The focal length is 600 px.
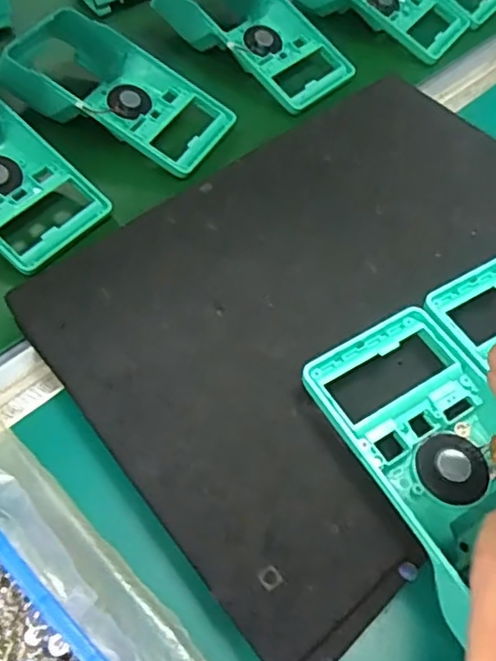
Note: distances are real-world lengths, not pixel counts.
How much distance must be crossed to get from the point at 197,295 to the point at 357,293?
0.313ft

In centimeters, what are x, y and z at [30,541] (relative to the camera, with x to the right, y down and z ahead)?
(-10.8, 10.5, 30.3)

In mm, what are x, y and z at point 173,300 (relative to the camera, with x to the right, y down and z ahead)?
(-43, -17, 347)

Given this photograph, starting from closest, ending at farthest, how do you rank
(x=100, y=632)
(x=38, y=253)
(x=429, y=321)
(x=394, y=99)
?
(x=100, y=632) < (x=429, y=321) < (x=38, y=253) < (x=394, y=99)

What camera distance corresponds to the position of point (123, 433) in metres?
0.30

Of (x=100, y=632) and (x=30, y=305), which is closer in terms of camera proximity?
(x=100, y=632)

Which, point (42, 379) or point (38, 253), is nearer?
point (42, 379)

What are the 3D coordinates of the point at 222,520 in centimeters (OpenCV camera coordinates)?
(-1.2, 8.8, 28.3)

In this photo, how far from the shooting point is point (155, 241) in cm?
37.3

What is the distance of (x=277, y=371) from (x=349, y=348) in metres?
0.04

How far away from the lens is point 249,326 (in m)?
0.34

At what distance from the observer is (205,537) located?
0.28 metres

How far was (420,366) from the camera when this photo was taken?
0.33 m

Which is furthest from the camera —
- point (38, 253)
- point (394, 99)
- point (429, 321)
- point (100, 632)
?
point (394, 99)

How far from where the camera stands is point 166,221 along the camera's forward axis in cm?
38.4

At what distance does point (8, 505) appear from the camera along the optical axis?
0.31m

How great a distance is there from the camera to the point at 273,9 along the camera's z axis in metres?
0.52

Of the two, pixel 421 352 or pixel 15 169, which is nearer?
pixel 421 352

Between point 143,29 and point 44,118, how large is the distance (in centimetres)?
15.9

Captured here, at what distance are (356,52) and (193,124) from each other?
168 mm

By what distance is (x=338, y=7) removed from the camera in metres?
0.54

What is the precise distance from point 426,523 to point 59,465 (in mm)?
191

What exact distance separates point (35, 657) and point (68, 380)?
12.9 cm
